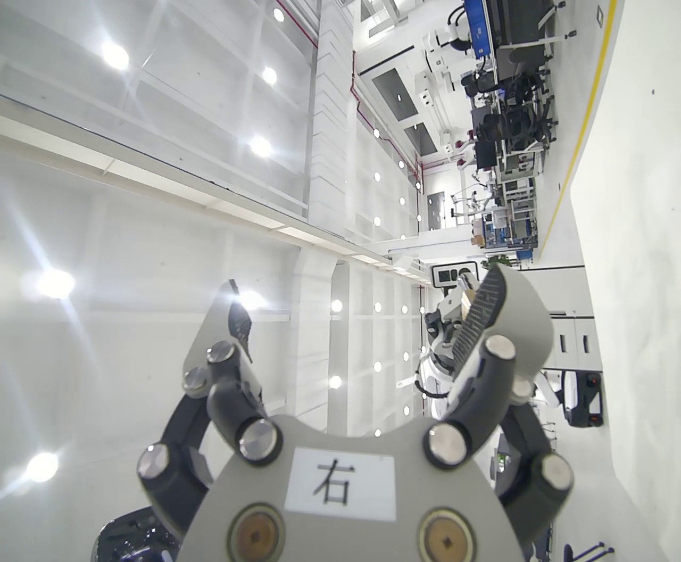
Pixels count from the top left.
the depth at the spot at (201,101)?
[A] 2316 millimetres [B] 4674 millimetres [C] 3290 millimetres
C
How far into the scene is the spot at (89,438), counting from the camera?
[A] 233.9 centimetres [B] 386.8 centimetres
A
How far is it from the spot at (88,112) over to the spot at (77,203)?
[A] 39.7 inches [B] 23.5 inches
A
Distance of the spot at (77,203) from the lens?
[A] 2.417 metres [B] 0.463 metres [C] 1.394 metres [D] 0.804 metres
A
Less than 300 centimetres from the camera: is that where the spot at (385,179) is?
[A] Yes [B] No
B
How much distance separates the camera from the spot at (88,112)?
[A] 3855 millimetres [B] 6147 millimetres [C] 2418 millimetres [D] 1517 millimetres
C
